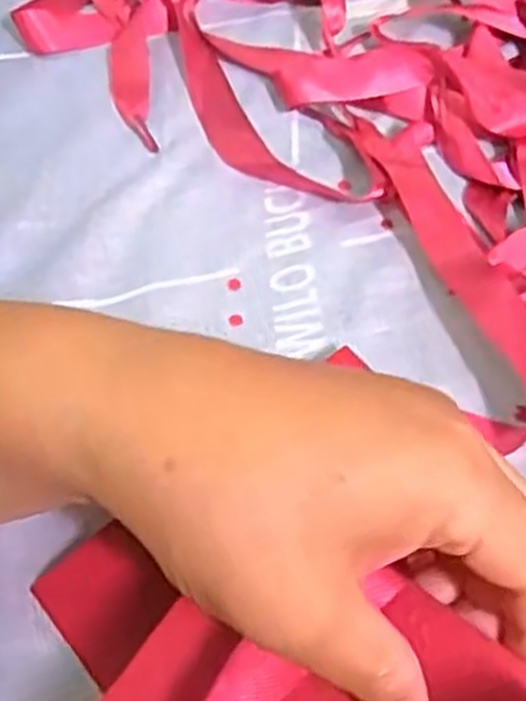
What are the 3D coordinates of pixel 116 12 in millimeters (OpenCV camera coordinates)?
(-72, -167, 419)

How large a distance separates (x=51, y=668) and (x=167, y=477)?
11.9 centimetres

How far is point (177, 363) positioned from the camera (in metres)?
0.209

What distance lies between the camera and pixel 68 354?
21.5 centimetres

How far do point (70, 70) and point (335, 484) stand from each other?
0.291 meters

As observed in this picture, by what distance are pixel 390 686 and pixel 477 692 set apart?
0.103 ft

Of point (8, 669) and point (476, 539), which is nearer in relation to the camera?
point (476, 539)

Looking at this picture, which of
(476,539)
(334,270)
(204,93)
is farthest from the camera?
(204,93)

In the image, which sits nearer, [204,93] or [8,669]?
[8,669]

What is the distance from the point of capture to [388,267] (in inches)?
13.90

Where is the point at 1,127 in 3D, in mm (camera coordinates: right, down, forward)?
(-117, -100, 387)

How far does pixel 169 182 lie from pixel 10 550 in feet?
0.551

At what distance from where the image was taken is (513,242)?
344 mm

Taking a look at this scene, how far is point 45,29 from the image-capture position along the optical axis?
1.321 feet

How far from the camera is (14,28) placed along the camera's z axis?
420mm

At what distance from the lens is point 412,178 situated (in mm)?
368

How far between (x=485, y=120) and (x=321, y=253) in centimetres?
9.6

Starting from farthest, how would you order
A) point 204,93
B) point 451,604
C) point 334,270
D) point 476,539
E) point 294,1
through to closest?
point 294,1 > point 204,93 > point 334,270 > point 451,604 > point 476,539

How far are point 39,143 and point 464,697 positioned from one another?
286 millimetres

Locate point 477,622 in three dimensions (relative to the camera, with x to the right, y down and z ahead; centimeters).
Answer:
(5.9, 7.4, 23.5)

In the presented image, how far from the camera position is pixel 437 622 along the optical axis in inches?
9.31

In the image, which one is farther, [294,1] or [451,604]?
[294,1]

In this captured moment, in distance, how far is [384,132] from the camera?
1.270 feet
